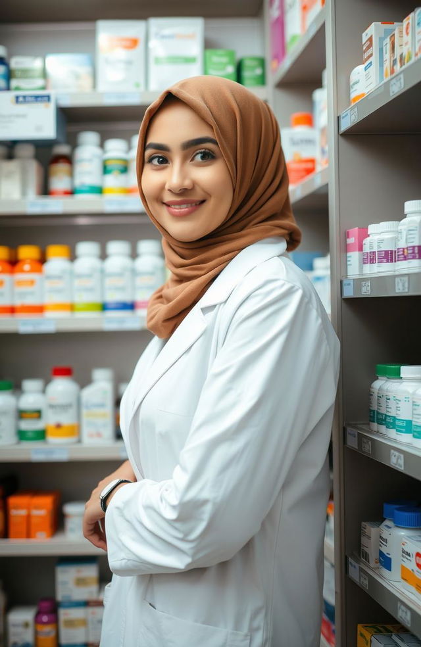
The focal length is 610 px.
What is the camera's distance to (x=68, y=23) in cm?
271

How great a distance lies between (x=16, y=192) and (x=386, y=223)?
63.9 inches

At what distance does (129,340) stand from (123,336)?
0.03 meters

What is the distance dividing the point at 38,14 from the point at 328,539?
238cm

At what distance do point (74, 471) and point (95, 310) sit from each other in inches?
31.4

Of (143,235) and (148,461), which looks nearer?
(148,461)

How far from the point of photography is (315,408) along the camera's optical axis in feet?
3.60

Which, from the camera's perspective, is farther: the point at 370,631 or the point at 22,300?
the point at 22,300

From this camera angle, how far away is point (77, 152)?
2436 mm

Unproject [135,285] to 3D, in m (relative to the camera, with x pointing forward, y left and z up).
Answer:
(2.39, 0.29, 0.15)

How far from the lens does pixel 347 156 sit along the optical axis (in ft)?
4.83

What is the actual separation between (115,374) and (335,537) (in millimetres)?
1466

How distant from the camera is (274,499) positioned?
1052 mm

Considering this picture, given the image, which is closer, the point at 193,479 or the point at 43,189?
the point at 193,479

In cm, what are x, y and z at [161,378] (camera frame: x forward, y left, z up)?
(119, 9, -11)

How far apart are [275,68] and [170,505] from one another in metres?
1.91

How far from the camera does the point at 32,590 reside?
2.67 m

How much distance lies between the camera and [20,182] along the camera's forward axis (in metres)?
2.43

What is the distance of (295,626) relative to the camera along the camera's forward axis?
1.14 meters

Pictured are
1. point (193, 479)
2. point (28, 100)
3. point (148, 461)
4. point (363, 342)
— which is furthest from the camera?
point (28, 100)

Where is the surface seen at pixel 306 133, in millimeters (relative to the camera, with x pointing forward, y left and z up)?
(2146, -337, 667)

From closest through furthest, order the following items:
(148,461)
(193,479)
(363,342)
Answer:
1. (193,479)
2. (148,461)
3. (363,342)

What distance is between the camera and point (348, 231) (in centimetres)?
144
